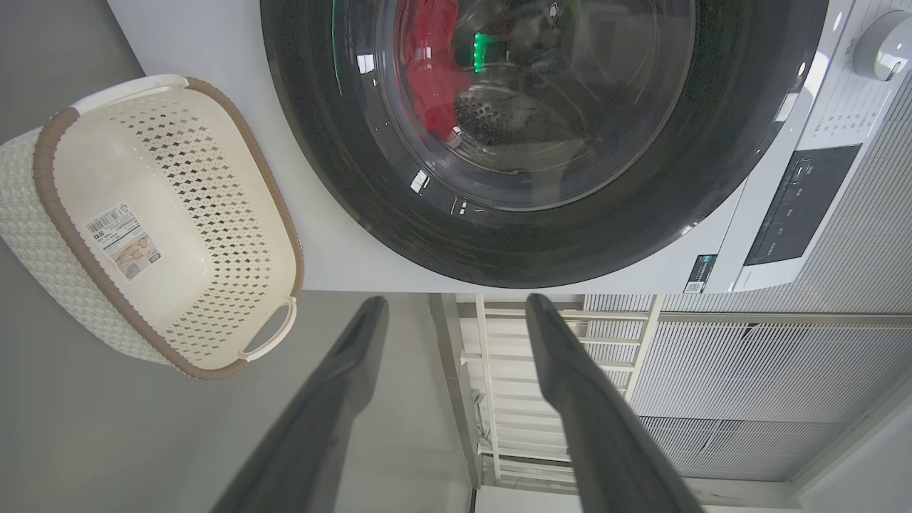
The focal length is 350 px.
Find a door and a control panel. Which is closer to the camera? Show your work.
Door: at (498, 242), depth ≈ 43.0 cm
Control panel: at (797, 206), depth ≈ 38.1 cm
Depths: 38.1 < 43.0
Closer: control panel
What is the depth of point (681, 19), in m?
0.311
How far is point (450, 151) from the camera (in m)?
0.458
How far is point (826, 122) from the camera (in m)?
0.326
